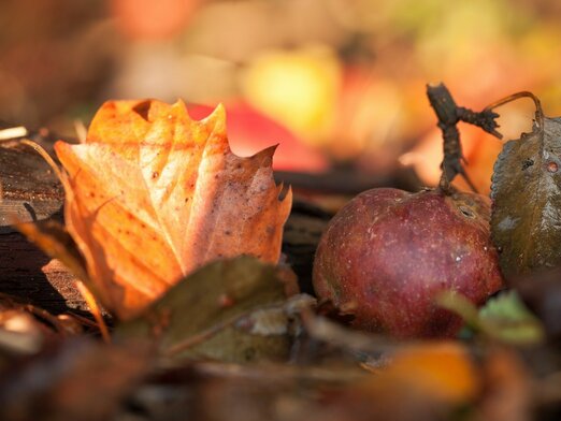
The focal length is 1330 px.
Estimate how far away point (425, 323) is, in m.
0.385
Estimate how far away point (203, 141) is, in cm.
40.5
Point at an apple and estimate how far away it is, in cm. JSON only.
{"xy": [407, 259], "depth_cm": 38.4}
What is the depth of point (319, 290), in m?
0.406
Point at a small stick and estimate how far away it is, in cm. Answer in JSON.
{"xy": [452, 133], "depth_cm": 44.0}
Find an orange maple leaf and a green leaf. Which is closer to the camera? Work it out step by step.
Orange maple leaf: pixel (164, 200), depth ≈ 39.7 cm
Green leaf: pixel (223, 313), depth ≈ 35.3 cm
Compare the depths: 35.3 < 39.7
Closer: green leaf
